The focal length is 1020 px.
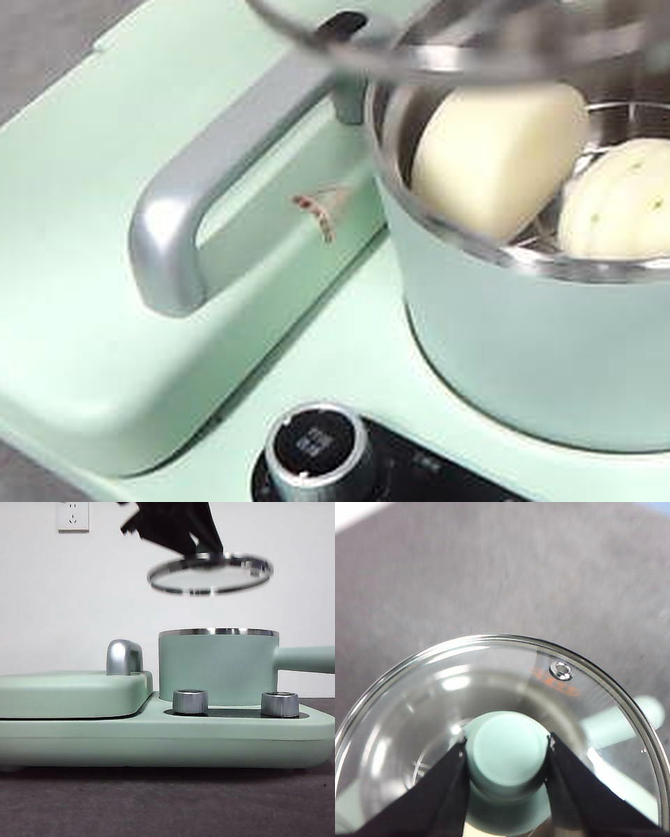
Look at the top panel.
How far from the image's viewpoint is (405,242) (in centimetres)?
31.8

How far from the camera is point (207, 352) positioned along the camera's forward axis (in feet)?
1.129

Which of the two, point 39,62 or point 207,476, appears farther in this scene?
point 39,62

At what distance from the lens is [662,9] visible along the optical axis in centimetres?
36.4

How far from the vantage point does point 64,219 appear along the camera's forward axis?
0.393 meters

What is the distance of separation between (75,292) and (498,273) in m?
0.159

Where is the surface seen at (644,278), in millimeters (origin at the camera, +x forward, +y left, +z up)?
(262, -79, -7)

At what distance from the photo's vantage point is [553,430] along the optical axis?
321mm

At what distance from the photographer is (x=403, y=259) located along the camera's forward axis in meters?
0.332

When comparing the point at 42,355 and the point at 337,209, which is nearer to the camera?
the point at 42,355

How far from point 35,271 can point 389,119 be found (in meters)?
0.143

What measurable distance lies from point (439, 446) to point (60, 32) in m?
0.444

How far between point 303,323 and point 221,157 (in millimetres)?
73

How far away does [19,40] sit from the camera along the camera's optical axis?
2.206 feet

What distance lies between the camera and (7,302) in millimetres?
367

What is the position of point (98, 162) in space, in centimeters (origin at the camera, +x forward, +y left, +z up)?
(41.4, 9.4, 3.5)

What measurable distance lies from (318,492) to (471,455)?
0.175 ft

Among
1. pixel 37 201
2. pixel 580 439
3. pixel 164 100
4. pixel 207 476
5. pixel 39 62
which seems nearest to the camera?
pixel 580 439

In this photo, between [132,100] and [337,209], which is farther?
[132,100]

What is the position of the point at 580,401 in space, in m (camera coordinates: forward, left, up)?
(0.305, -0.074, -0.045)

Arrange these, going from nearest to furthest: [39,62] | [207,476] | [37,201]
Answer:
[207,476]
[37,201]
[39,62]

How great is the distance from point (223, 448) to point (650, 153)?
0.169 metres

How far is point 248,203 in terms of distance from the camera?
36.3 centimetres
